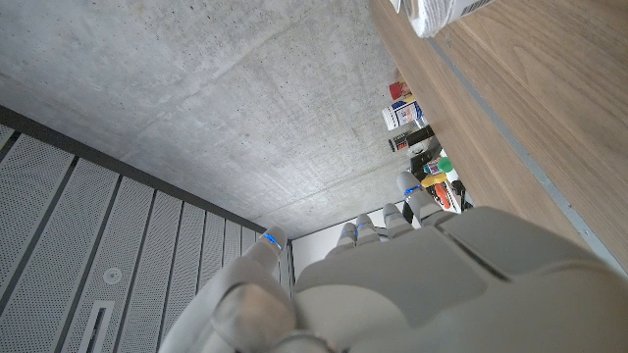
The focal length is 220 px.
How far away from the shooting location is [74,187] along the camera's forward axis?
1.083 meters

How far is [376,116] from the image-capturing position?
1.352 meters

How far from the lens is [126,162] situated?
1.341 m

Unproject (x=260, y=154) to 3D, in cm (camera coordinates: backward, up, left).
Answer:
(-146.9, 20.5, 36.8)

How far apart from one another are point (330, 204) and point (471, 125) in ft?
6.060

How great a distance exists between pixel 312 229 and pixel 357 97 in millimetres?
1775

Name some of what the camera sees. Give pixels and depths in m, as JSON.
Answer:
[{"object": "spool", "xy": [439, 15], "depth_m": 0.149}]

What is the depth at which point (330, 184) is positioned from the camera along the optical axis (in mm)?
1911

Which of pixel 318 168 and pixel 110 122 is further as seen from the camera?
pixel 318 168

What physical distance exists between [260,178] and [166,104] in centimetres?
75.6

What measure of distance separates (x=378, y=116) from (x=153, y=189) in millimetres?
1530

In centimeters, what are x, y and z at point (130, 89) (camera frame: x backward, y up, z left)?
(-99.1, 41.0, 83.9)

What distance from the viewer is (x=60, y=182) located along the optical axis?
1.045m

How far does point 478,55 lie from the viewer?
0.940 feet

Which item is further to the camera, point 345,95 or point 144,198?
point 144,198

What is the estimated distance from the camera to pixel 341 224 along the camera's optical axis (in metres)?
2.638

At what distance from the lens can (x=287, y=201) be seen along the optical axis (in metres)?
2.023

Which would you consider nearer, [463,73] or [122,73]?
[463,73]
